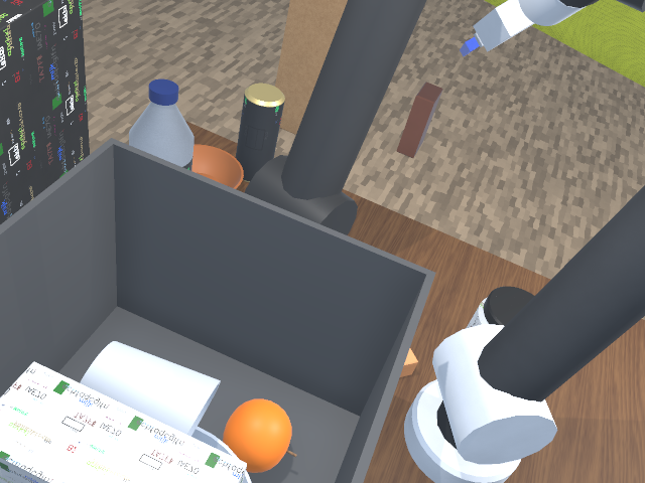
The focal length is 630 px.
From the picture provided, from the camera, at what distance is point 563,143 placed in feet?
8.09

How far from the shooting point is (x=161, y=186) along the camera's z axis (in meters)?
0.55

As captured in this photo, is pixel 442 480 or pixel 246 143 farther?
pixel 246 143

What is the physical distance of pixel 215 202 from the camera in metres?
0.54

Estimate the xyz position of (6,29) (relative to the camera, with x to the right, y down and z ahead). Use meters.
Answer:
(-0.246, -0.165, 0.487)

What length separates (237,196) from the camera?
1.716 feet

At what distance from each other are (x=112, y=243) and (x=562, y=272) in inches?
16.25

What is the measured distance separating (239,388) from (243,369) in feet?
0.08

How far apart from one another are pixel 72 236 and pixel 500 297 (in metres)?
0.44

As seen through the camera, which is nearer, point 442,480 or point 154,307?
point 442,480

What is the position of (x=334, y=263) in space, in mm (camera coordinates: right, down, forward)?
(10, 18, 529)

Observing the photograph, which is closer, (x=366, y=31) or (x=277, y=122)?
(x=366, y=31)

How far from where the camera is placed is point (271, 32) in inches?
103.62

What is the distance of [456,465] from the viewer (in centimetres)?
59.3

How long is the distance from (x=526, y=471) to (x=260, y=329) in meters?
0.31

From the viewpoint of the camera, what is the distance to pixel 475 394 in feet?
1.81

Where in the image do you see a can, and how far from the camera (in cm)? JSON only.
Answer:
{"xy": [259, 127], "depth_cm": 81.9}

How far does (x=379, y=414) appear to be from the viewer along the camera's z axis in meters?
0.40
